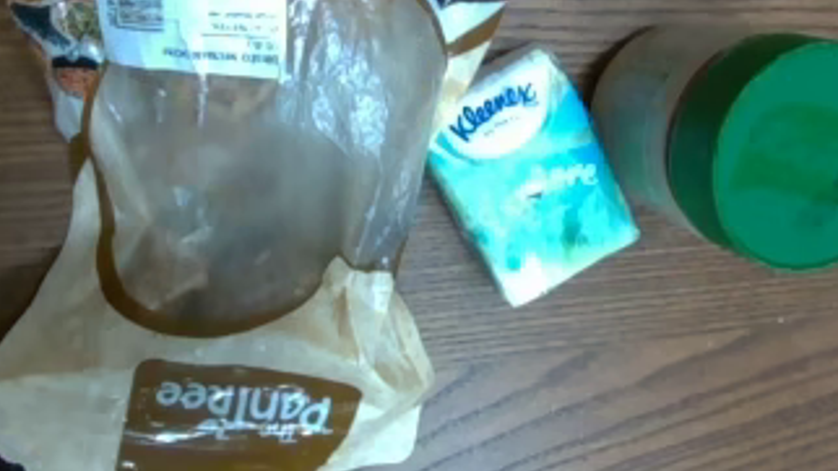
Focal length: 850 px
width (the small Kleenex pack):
5.2 cm
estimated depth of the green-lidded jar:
23.0 cm
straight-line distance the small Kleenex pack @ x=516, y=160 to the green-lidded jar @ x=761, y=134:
7.7 cm
